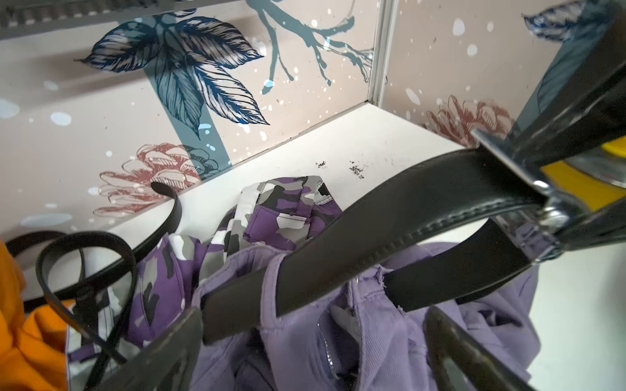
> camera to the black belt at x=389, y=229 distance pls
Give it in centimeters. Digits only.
9.9
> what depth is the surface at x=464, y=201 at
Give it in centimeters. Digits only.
8.6
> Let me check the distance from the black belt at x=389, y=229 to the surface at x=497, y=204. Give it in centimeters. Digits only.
4.0
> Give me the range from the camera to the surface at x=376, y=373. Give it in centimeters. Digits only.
15.6
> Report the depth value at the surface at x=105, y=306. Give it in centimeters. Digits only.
30.7
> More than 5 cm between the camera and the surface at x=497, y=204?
Yes
